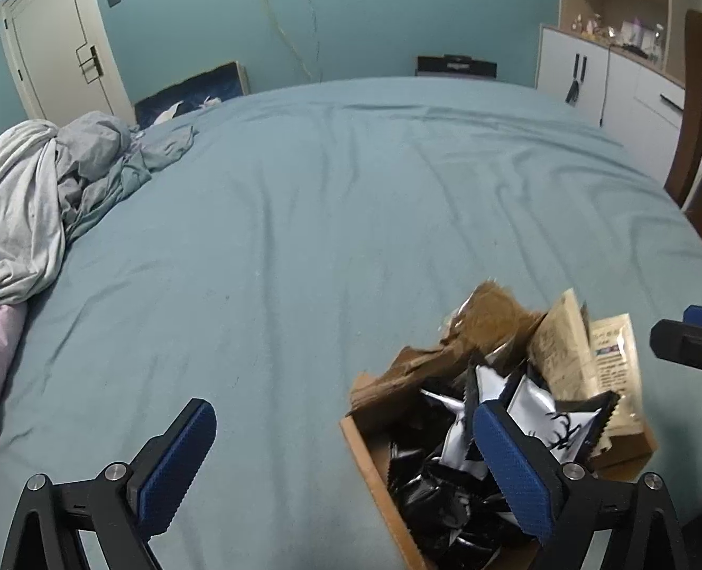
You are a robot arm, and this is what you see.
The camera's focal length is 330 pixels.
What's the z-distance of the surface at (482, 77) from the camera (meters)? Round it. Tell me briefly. In camera coordinates, the surface at (482, 77) has a depth of 1.33 meters.
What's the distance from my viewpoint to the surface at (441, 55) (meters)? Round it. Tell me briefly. The z-distance from the camera to the surface at (441, 55) is 1.37 meters.
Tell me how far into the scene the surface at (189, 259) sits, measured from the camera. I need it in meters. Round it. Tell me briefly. The camera is separated from the surface at (189, 259) by 0.36 meters.
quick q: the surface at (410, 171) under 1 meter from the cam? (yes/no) yes
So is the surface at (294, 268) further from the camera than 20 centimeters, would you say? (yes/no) yes
